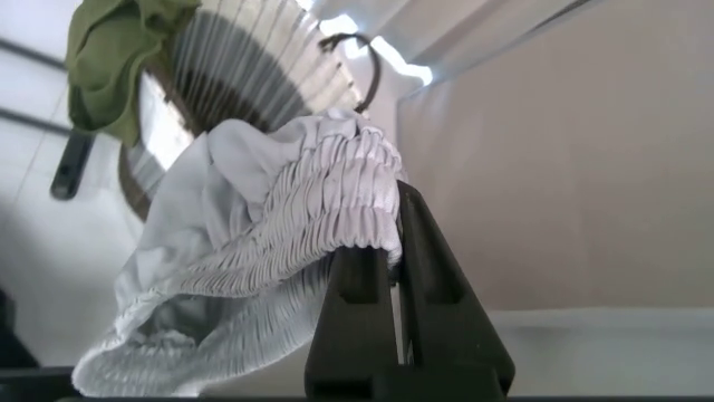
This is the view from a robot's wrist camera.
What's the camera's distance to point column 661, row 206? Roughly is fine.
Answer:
Approx. 710 mm.
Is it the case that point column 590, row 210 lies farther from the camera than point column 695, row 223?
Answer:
Yes.
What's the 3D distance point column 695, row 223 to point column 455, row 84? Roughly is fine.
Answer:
Approx. 752 mm.
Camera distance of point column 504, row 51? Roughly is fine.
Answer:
Approx. 1094 mm.
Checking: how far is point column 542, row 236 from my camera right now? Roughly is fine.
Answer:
Approx. 867 mm.
